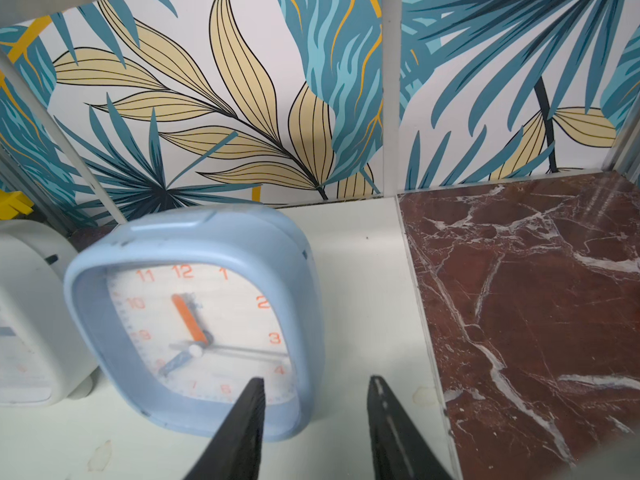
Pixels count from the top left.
- nearer to lens (the surface at [253, 150] / the surface at [455, 402]): surface at [455, 402]
- line length the surface at [468, 79] to the surface at [213, 310] (inches): 20.3
- camera-to-surface at [213, 310] distance (inches): 3.9
- farther object (the surface at [237, 383] | the surface at [344, 55]): surface at [344, 55]
